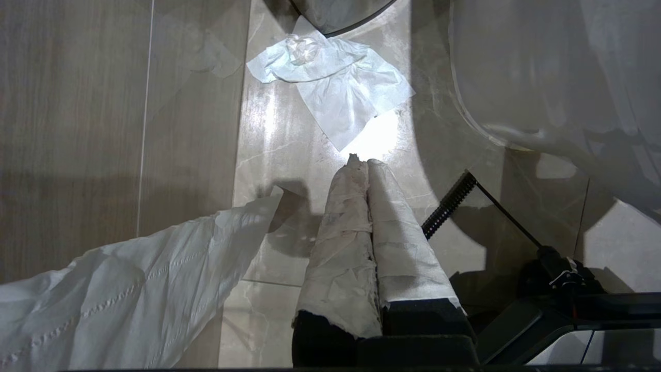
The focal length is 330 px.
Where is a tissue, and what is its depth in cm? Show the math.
Pixel: (335, 88)
Opposite edges: (286, 38), (375, 116)
Size in pixels = √((375 − 286)² + (116 − 38)²) = 118 px
True size ≈ 19.9 cm
Depth = focal length × true size / size in pixels = 330 × 19.9 / 118 = 55.7 cm
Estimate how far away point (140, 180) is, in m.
0.32
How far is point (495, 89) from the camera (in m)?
0.49
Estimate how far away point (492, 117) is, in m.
0.54
